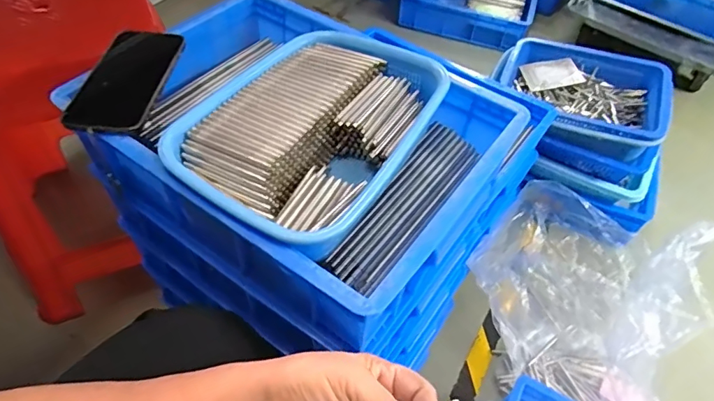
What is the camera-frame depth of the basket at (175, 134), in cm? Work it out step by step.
Edge pixels: (367, 37), (240, 221)
Real size parallel to the image plane ≈ 23.4 cm
Size in the image = √((367 − 240)² + (221 − 37)²) = 224 px
Focal length ≈ 480 px
Distance from the camera = focal length × real size / size in the image = 480 × 23.4 / 224 = 50.1 cm
